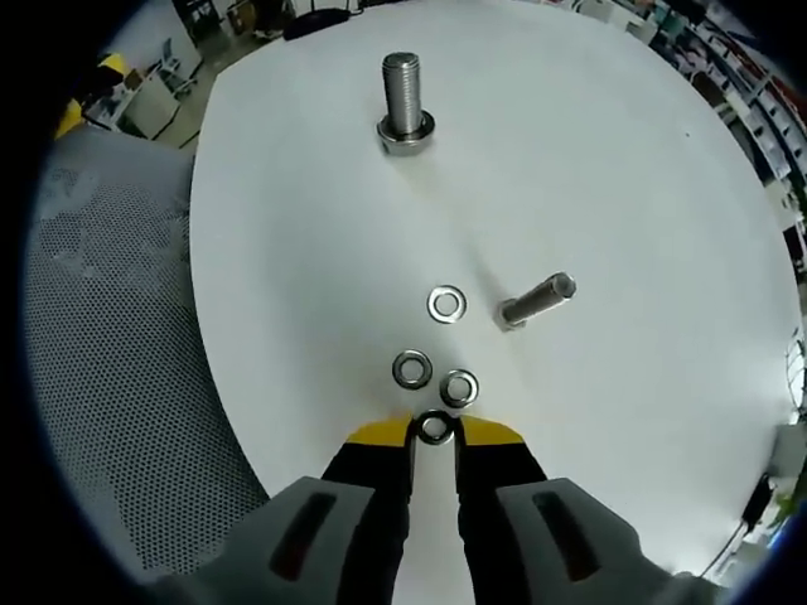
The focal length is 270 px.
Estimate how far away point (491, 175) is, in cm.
15.4
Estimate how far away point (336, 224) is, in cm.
14.9
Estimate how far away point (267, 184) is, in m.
0.158
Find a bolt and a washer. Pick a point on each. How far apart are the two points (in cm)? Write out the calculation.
Bolt: pixel (405, 131), depth ~ 13.8 cm
Washer: pixel (444, 290), depth ~ 13.9 cm
Gap across the image ~ 10.0 cm
Depth gap = 13.9 - 13.8 = 0.1 cm
Distance = sqrt(gap across the image**2 + depth gap**2) = sqrt(10.0**2 + 0.1**2) = 10.0 cm
